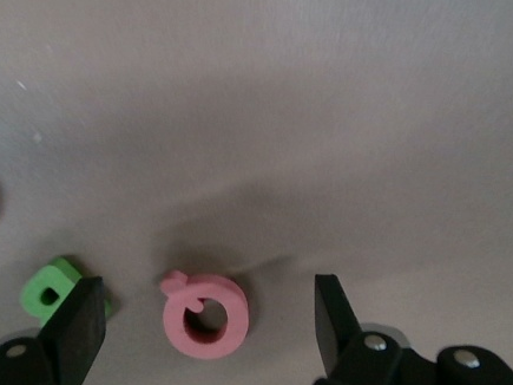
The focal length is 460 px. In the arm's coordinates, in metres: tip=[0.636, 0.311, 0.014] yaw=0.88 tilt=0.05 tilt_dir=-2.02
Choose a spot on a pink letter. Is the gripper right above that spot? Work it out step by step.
Pink letter: at (202, 313)
Going straight down, the gripper lands at: (210, 280)
Error right in the picture ≈ -0.005 m
Error up in the picture ≈ -0.017 m
Picture right, in the arm's axes = (cos(yaw), sin(yaw)) = (cos(0.88), sin(0.88)) = (0.637, 0.771)
Picture up, in the arm's axes = (-sin(yaw), cos(yaw)) = (-0.771, 0.637)
Move = error right * picture right + error up * picture up = -0.005 * (0.637, 0.771) + (-0.017) * (-0.771, 0.637) = (0.010, -0.015) m
New position = tip + move = (0.636, 0.311) + (0.010, -0.015) = (0.646, 0.296) m
Distance to move = sqrt(0.010^2 + (-0.015)^2) = 0.018 m
Lined up (within 0.02 m)? 0.018 < 0.02, so yes
